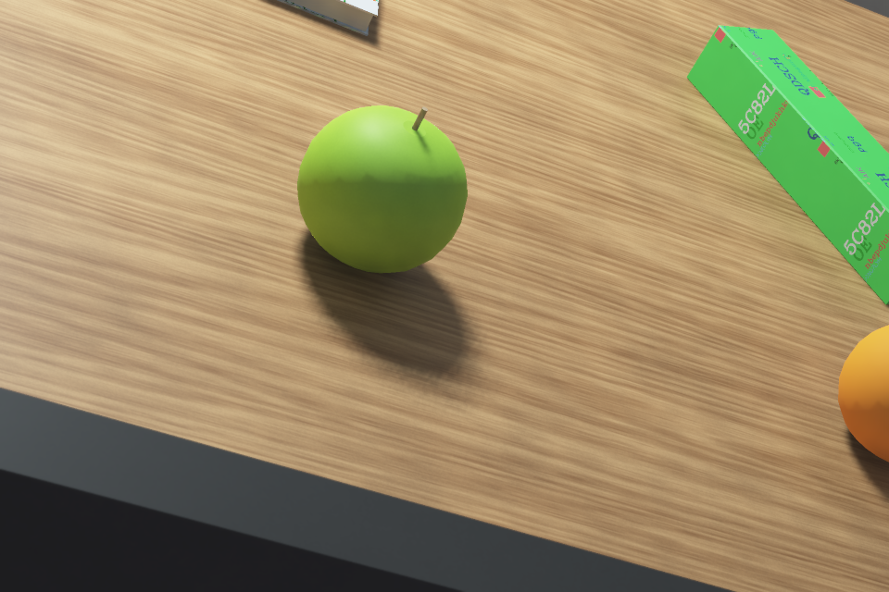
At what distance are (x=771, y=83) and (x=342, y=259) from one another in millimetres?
340

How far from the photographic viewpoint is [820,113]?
3.385 feet

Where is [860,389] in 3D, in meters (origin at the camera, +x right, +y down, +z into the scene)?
(0.180, 0.041, 0.846)

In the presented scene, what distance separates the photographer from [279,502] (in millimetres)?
355

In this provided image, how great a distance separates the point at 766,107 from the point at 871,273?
0.365 ft

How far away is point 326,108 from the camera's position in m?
0.892

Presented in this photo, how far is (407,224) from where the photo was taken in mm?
770

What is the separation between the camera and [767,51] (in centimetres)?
106.4

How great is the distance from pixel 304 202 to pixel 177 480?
44.3 centimetres

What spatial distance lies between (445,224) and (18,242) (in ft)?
0.551

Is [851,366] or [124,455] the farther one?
[851,366]

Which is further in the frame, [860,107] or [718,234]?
[860,107]

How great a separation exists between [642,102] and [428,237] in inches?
11.52

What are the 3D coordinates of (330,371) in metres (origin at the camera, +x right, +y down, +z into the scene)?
(-0.044, 0.029, 0.747)

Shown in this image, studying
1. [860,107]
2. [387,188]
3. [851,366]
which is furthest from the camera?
[860,107]

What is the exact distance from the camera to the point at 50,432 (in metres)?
0.343

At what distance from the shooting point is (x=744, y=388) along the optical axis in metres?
0.866

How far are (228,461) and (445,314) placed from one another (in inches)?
17.91

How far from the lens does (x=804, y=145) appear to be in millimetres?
1019

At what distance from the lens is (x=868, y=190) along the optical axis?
0.988 m

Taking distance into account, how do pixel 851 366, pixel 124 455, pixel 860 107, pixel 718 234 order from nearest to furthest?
pixel 124 455
pixel 851 366
pixel 718 234
pixel 860 107

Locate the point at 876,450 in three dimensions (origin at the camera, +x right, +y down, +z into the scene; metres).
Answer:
(0.188, 0.067, 0.852)
